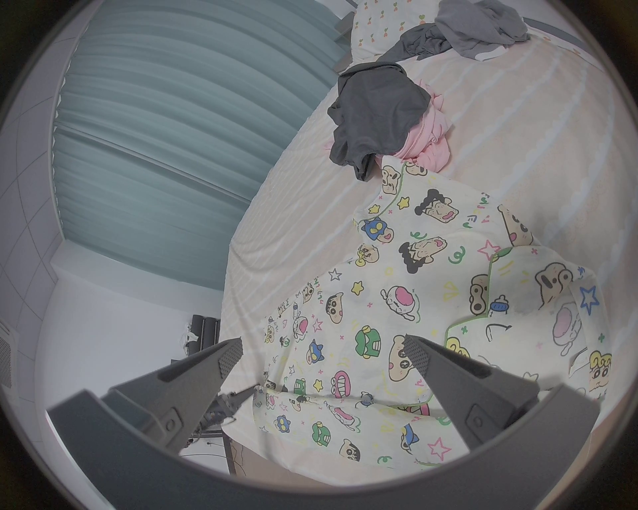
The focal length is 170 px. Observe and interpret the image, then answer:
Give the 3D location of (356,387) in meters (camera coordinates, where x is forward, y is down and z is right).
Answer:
(0.204, 0.189, 0.054)

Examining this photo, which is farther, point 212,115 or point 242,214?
point 242,214

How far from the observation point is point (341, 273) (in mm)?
298

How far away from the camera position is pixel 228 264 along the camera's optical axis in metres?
1.237

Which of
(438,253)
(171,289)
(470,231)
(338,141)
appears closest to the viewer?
(470,231)

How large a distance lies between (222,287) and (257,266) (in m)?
2.128

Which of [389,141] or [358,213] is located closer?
[389,141]

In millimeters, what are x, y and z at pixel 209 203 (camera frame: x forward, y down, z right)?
(1424, -485, -1031)

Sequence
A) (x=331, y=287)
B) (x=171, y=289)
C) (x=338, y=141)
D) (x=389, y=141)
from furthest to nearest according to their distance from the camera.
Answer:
(x=171, y=289), (x=338, y=141), (x=331, y=287), (x=389, y=141)

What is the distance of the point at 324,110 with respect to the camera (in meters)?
0.689

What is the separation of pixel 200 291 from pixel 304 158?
246.4cm

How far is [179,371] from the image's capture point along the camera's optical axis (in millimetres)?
43

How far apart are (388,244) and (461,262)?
10.0cm

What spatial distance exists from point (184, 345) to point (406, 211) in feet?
8.940

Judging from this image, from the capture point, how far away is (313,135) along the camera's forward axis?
67.5cm

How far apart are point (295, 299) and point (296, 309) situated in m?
0.023

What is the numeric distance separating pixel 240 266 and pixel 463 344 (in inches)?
38.13

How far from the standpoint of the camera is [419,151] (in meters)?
0.208

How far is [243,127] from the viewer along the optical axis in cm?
105.7

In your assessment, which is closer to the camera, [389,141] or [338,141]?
[389,141]

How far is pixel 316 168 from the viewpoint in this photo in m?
0.538

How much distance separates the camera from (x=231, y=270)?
1.071 m

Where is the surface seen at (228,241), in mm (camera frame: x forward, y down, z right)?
(1809, -149, -1019)
